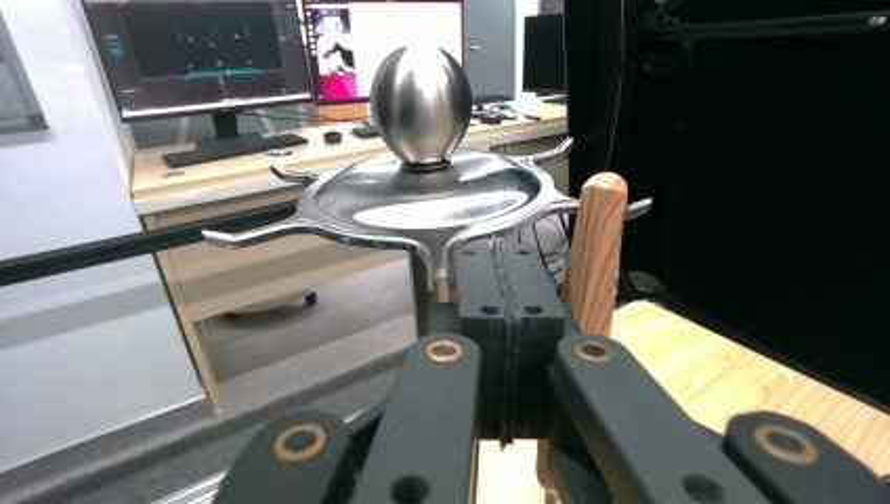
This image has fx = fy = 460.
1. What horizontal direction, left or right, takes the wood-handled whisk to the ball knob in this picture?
left
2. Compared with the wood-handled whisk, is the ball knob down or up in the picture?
up
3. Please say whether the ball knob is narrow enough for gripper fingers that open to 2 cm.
no
